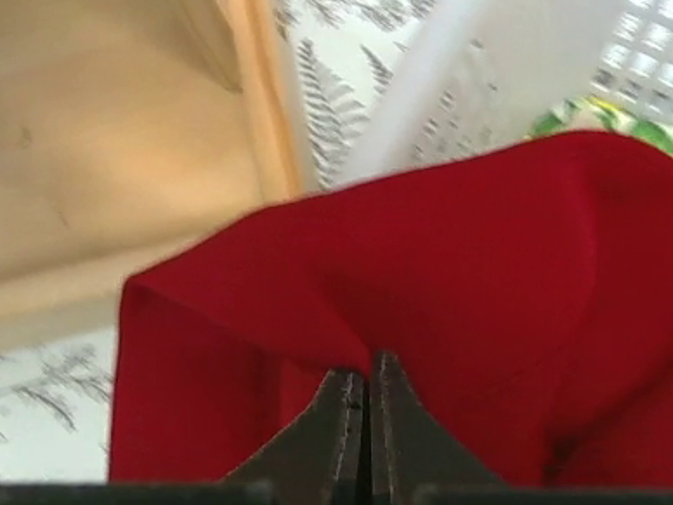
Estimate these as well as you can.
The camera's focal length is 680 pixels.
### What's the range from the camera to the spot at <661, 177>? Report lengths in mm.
192

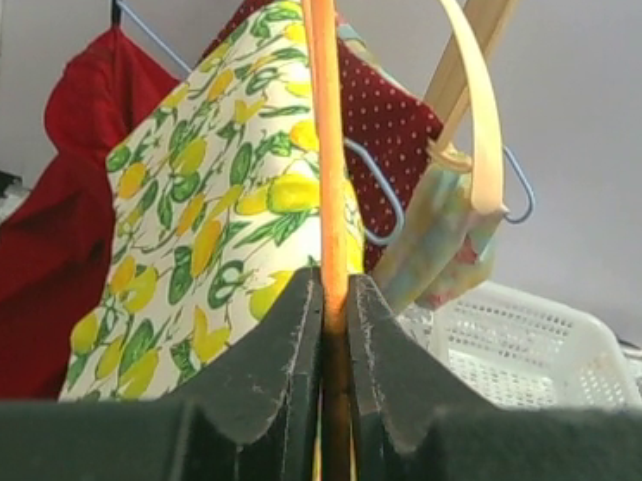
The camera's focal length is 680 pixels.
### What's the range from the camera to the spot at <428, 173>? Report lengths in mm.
562

